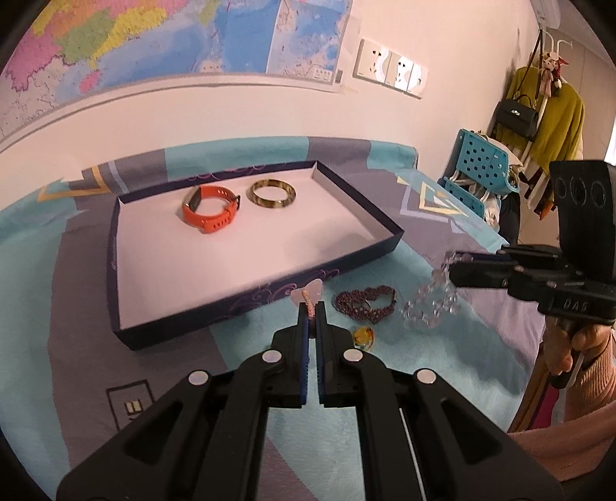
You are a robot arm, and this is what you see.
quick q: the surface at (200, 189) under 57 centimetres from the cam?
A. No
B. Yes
B
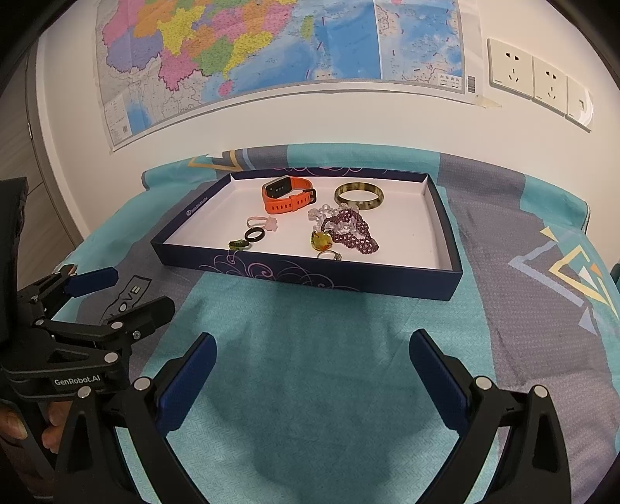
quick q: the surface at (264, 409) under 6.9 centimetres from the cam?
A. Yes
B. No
B
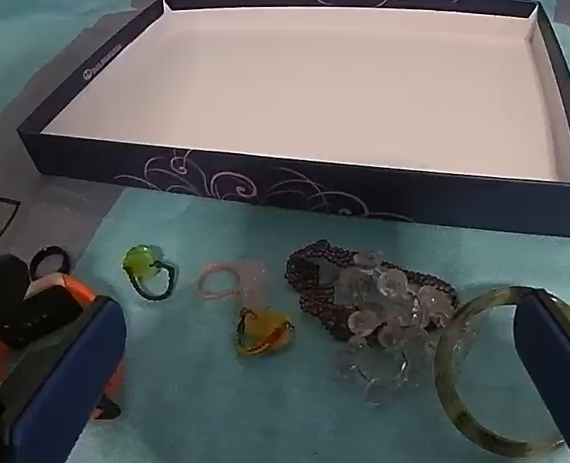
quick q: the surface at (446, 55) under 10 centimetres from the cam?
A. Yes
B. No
B
